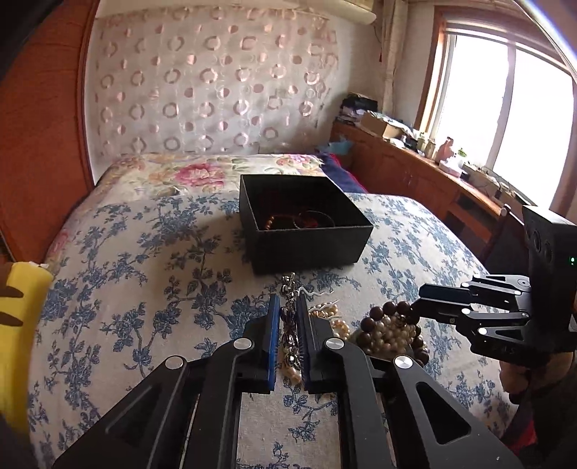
lens-to-surface at (371, 65) distance (m)	1.68
true distance the surface at (290, 136) to the surface at (431, 213) (m)	1.89
camera-to-surface at (431, 213) distance (m)	0.44
more distant of the surface at (447, 218) / the surface at (373, 180)	surface at (373, 180)
the surface at (415, 192) depth (m)	1.35
farther one between the surface at (247, 397) and the surface at (290, 136)	surface at (290, 136)
Distance (the surface at (447, 218), the surface at (247, 397)) (m)	1.48
straight-line distance the surface at (415, 192) to the surface at (373, 180) (m)	0.44
